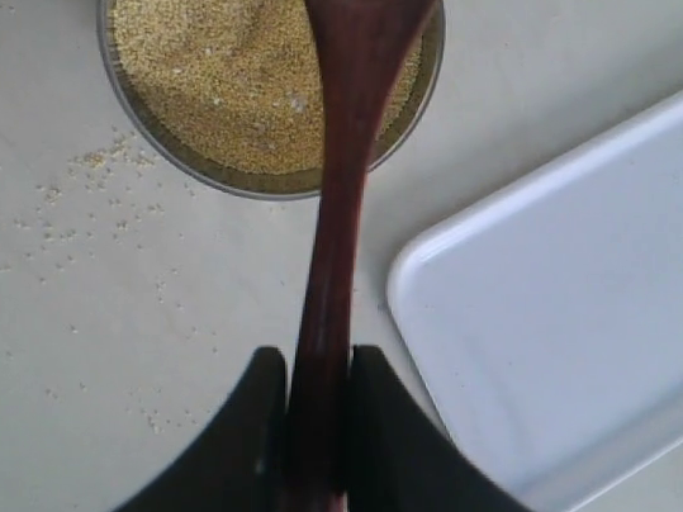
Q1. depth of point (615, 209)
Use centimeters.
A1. Roughly 37 cm.

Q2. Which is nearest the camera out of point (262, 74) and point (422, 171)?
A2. Point (262, 74).

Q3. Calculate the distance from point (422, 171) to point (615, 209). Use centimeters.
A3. Roughly 12 cm.

